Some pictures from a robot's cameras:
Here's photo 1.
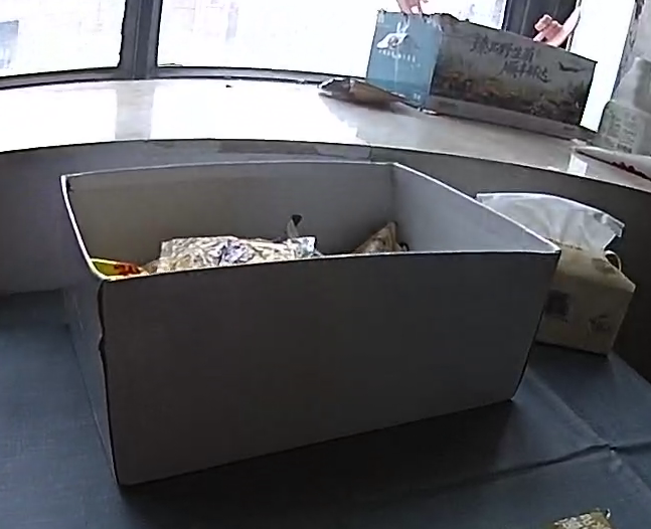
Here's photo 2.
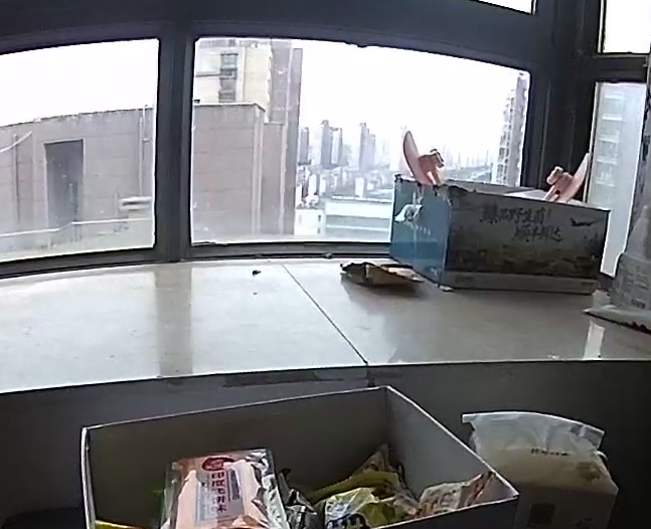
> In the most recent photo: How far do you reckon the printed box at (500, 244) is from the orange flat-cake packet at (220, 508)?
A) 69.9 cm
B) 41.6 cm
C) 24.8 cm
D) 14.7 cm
A
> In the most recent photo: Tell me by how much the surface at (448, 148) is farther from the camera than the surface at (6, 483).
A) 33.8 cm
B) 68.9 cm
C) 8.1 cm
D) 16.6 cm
B
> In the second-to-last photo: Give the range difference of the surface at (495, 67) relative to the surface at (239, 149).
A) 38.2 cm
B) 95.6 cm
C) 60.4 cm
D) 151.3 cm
A
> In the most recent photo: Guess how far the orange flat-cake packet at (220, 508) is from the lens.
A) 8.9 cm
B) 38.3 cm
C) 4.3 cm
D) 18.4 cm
B
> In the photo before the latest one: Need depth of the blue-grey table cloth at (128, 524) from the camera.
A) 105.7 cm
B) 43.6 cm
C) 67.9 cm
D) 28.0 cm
D
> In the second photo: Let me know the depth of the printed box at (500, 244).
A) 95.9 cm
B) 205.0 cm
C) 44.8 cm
A
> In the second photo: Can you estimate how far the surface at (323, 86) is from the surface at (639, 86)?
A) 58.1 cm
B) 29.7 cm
A
